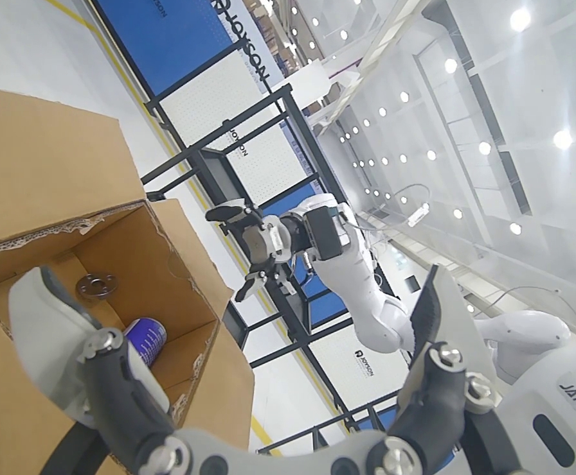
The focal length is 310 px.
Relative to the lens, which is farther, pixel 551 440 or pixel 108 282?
pixel 108 282

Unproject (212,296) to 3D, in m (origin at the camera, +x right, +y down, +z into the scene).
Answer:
(-0.132, 0.103, 0.529)

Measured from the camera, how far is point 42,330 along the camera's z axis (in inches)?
3.02

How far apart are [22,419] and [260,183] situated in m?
3.041

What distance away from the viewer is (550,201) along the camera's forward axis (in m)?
4.655

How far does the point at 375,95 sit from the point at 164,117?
491.1 centimetres

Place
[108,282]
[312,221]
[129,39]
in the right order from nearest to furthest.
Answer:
[312,221], [108,282], [129,39]

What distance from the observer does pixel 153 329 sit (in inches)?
18.24

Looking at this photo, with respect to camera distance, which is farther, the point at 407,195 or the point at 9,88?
the point at 407,195

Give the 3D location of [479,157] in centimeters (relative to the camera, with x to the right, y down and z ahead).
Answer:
(328.8, -137.8, 533.8)

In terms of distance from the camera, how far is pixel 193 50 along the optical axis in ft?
9.266

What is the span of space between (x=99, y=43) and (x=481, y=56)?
4.979 metres

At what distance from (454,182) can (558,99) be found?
2222 mm

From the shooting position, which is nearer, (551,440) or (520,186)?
(551,440)

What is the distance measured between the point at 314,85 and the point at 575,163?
3.947m

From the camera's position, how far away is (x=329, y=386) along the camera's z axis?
3.136m

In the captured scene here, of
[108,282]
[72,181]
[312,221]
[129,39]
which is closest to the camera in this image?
[72,181]

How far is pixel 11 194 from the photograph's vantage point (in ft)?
0.756

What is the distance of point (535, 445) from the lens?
339 millimetres

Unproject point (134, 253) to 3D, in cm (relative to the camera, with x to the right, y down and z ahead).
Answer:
(-24.4, 2.5, 47.9)

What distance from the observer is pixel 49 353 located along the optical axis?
7.6 centimetres

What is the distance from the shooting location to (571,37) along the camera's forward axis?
3.552m

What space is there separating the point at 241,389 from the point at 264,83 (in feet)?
9.627
